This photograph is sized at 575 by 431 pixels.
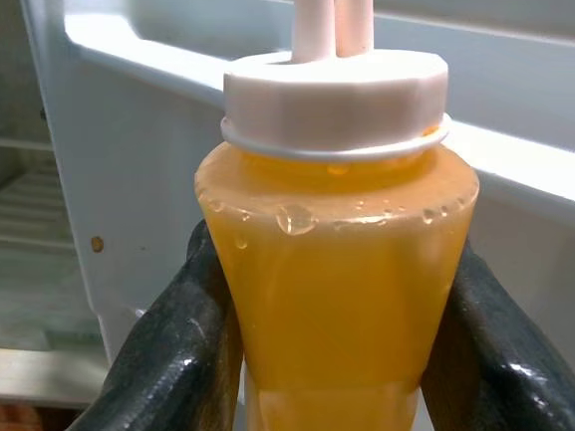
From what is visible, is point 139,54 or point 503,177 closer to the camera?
point 503,177

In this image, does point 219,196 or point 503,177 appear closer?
point 219,196

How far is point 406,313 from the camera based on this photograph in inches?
2.39

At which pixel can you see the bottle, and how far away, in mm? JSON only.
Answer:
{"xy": [335, 313], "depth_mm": 59}

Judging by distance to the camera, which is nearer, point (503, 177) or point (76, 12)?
point (503, 177)

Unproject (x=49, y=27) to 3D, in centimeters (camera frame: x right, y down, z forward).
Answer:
(-13.4, -10.6, 23.0)

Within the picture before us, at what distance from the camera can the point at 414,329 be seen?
0.06m

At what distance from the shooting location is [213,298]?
0.06m

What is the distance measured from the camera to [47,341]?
2.305 ft

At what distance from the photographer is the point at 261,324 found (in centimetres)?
6.5

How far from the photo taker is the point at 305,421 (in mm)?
74

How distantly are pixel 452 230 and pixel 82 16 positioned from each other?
0.25m

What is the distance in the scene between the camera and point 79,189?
0.941 ft

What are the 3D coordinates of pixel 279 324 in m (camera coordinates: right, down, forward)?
(-0.001, 0.017, 0.063)

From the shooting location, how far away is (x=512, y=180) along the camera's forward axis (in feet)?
0.39

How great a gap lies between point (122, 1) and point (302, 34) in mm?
218

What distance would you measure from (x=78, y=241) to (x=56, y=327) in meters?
0.47
